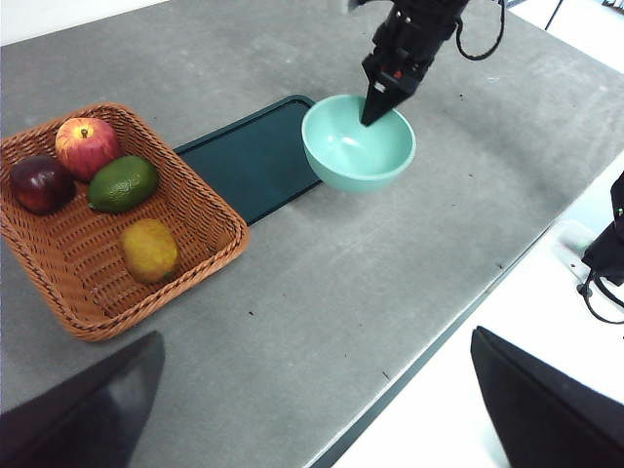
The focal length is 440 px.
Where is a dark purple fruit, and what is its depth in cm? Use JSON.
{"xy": [42, 184], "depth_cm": 48.5}
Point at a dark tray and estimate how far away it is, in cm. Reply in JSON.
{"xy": [252, 160], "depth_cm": 62.5}
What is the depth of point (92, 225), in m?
0.518
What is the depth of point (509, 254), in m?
0.581
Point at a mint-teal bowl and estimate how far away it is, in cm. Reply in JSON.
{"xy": [354, 156], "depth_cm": 56.0}
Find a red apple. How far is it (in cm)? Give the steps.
Pixel: (88, 145)
Edges: (62, 163), (109, 125)
Span in pixels = √((109 - 62)² + (163 - 125)²) = 60 px
Physical span ≈ 6.8 cm
Distance from the camera = focal length × physical span / span in pixels = 440 × 6.8 / 60 = 49.9 cm
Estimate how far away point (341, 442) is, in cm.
42.3
